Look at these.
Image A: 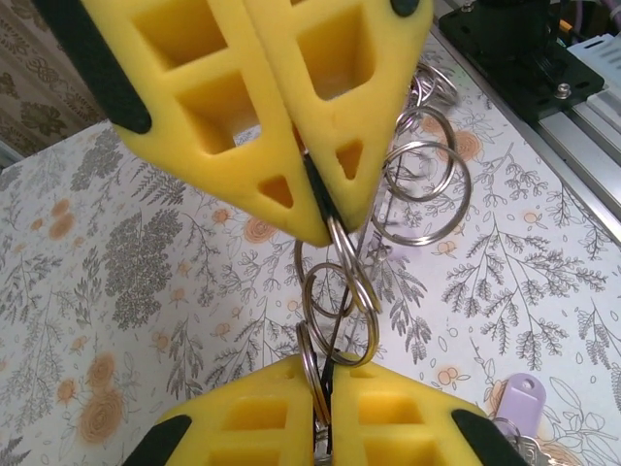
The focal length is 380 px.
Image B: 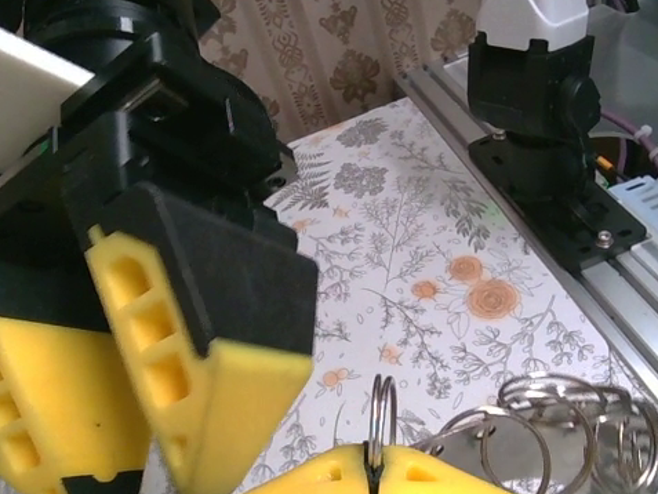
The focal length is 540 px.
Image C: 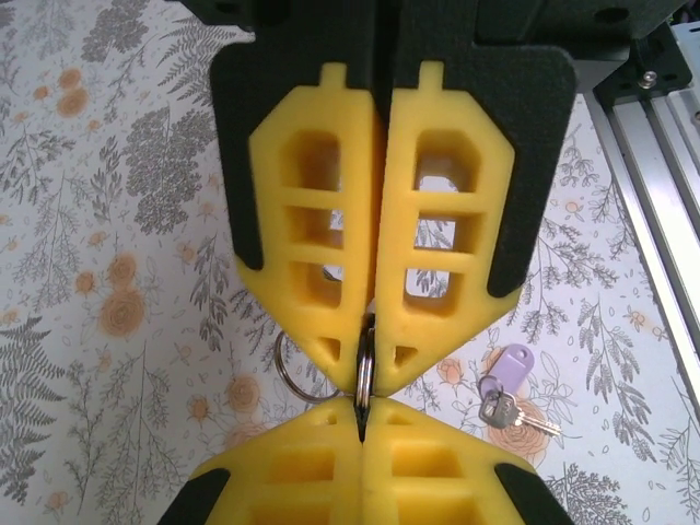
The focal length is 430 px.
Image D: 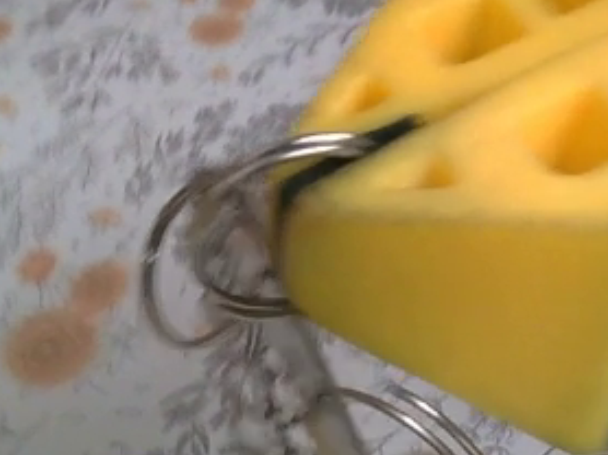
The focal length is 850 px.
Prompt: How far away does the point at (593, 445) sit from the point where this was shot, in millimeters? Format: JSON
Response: {"value_mm": 88}

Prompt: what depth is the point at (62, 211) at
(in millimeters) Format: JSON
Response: {"value_mm": 496}

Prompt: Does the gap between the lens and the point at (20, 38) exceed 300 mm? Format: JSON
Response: {"value": true}

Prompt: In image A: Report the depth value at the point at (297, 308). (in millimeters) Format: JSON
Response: {"value_mm": 320}

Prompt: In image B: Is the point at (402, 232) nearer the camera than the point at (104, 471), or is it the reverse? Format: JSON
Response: {"value": "point at (104, 471)"}

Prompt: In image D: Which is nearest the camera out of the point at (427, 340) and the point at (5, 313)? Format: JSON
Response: {"value": "point at (427, 340)"}

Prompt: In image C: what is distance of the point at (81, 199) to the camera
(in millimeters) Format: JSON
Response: {"value_mm": 439}

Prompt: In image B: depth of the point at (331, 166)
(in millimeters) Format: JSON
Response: {"value_mm": 615}

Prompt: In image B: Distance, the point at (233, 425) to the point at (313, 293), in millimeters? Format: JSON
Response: {"value_mm": 45}

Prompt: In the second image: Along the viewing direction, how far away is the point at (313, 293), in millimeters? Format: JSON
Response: {"value_mm": 150}

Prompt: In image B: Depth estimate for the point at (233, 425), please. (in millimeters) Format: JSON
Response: {"value_mm": 117}

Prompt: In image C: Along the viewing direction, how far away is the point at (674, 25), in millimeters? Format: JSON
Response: {"value_mm": 380}

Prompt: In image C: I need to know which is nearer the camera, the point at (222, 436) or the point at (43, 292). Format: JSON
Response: {"value": "point at (222, 436)"}

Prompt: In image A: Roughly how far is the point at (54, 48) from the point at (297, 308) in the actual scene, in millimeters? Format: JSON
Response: {"value_mm": 577}

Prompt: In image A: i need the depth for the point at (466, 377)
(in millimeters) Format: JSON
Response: {"value_mm": 250}

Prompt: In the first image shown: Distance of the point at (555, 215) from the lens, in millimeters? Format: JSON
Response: {"value_mm": 287}

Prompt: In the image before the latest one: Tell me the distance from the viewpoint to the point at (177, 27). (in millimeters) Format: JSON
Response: {"value_mm": 504}

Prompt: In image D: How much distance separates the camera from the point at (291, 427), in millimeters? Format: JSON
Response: {"value_mm": 396}

